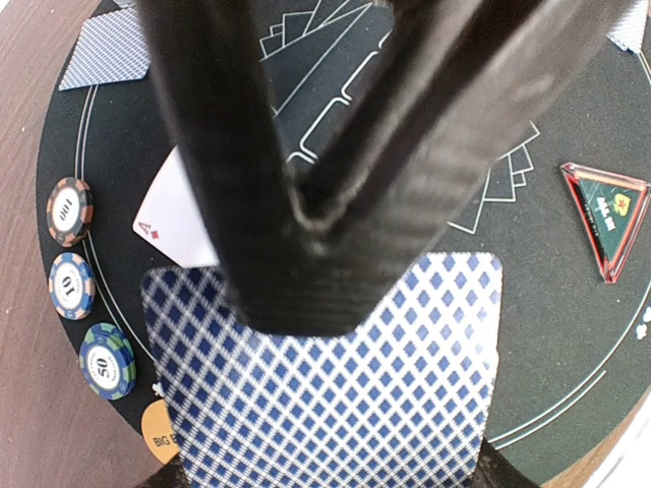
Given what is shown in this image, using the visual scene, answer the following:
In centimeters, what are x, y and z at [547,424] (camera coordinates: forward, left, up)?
(15.2, -12.1, -9.6)

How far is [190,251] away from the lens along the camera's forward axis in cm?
16.5

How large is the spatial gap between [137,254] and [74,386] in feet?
0.37

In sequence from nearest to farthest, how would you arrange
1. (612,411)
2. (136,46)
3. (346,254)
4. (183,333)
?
(346,254), (183,333), (612,411), (136,46)

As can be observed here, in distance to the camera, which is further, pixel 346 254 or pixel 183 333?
pixel 183 333

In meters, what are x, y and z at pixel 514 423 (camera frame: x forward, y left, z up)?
(0.153, -0.098, -0.092)

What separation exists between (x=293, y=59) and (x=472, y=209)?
12.2 cm

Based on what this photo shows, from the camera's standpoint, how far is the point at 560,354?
0.15m

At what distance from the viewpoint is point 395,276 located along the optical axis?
0.04 meters

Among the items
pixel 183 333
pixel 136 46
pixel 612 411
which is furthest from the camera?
pixel 136 46

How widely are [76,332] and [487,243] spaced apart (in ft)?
0.80

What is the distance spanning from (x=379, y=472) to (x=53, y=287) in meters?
0.21

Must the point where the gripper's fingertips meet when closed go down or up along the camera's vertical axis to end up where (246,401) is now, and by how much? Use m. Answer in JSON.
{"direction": "up", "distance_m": 0.026}

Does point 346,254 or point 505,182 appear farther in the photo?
point 505,182

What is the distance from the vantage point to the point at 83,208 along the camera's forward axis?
161 mm

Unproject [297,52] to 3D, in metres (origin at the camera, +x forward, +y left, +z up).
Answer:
(0.163, 0.020, 0.109)

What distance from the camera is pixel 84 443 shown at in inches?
6.87

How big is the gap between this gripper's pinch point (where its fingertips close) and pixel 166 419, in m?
0.12

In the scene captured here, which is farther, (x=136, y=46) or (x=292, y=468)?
(x=136, y=46)

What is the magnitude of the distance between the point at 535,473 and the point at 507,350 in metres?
0.09

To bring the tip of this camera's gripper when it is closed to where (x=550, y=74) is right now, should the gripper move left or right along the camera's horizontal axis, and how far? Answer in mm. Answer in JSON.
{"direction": "right", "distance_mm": 20}

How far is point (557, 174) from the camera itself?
0.15 metres

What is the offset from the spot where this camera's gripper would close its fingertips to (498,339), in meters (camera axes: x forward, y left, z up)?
(0.062, -0.081, 0.010)

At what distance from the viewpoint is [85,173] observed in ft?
0.56

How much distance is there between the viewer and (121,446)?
172 millimetres

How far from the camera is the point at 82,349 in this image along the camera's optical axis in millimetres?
160

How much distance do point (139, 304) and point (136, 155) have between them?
3.34 inches
